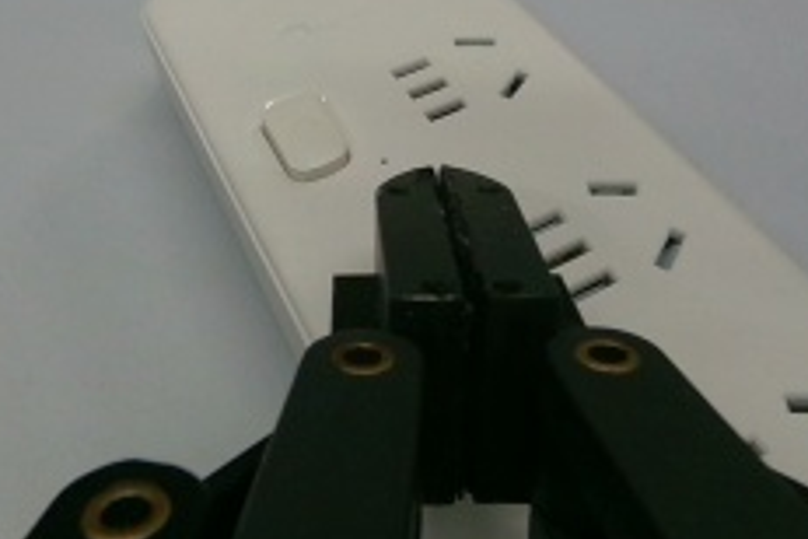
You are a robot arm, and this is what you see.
Given the location of the white switch at x=302, y=124, what camera-frame translation (left/right, up/down, forward/back) would bring the white power strip at x=358, y=61 to it? I need it in cm. 1.0 centimeters to the left, 1.3 centimeters down and 1.1 centimeters back
Is the white switch at x=302, y=124 narrow enough to go between the gripper's fingers at their full opening of 2.5 centimeters? Return a boolean. True
